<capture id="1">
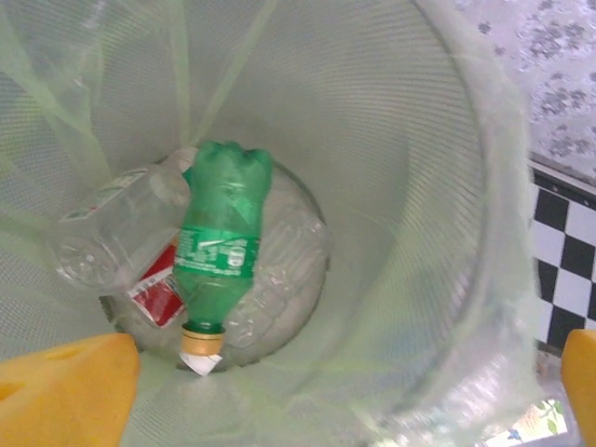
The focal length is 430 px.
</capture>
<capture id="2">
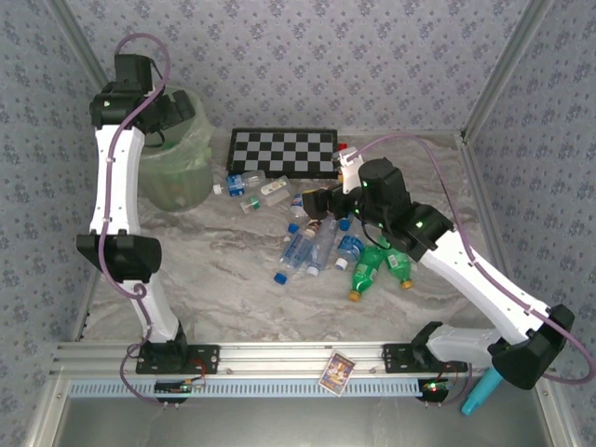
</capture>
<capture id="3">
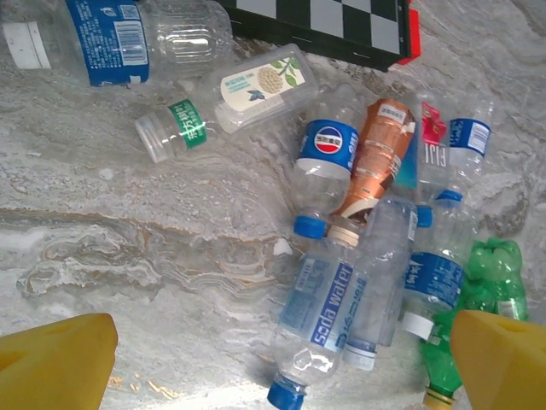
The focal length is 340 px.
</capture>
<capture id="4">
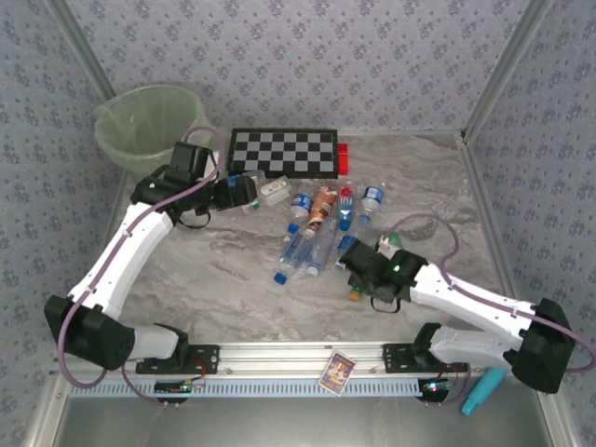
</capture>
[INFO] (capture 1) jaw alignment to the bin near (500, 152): right by 2.3 inches; up by 0.6 inches
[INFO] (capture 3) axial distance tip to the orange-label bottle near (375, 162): 10.3 inches
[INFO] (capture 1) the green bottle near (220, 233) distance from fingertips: 8.1 inches
